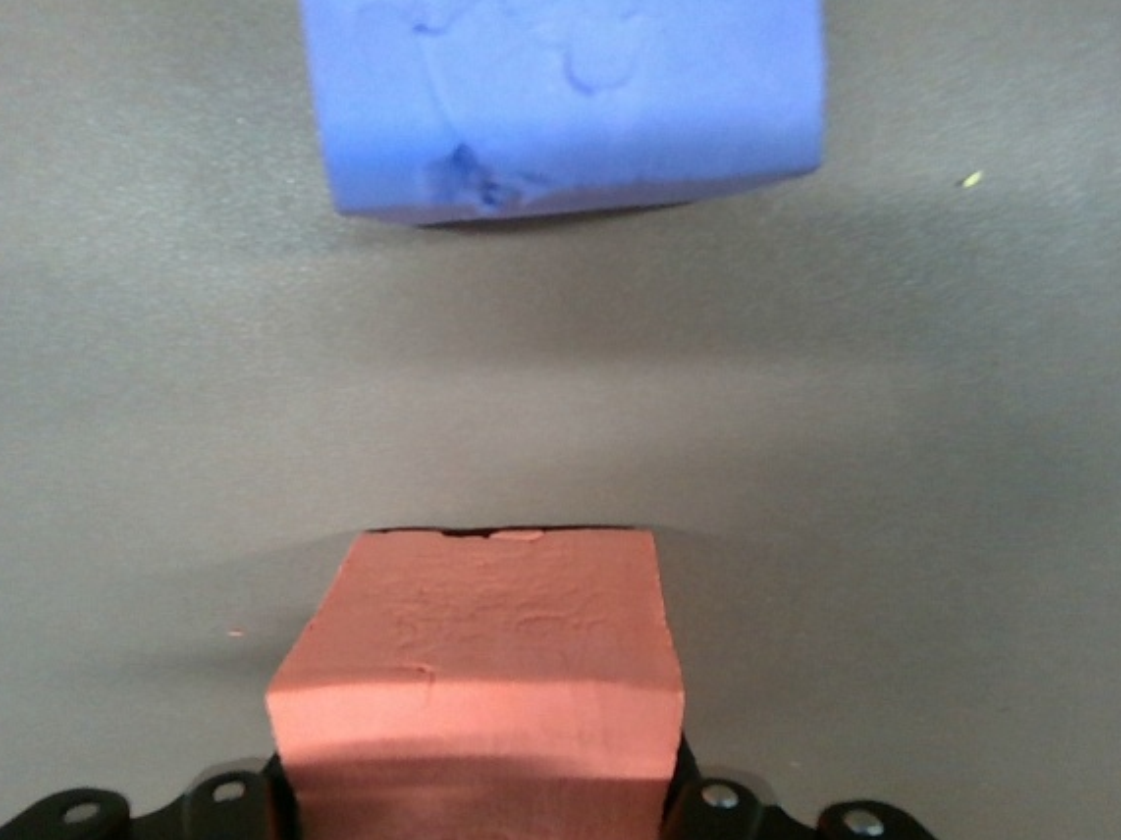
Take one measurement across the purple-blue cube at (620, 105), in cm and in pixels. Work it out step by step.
True size ≈ 6.1 cm
Edges: (313, 105), (823, 105)
Apparent size = 823 - 313 = 510 px
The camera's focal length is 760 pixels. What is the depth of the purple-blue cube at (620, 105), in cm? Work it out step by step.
Distance = focal length * true size / apparent size = 760 * 6.1 / 510 = 9.1 cm
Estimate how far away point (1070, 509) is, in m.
0.169
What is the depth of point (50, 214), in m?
0.149
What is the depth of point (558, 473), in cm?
16.5
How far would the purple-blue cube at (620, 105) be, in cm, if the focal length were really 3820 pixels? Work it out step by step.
Distance = focal length * true size / apparent size = 3820 * 6.1 / 510 = 45.7 cm
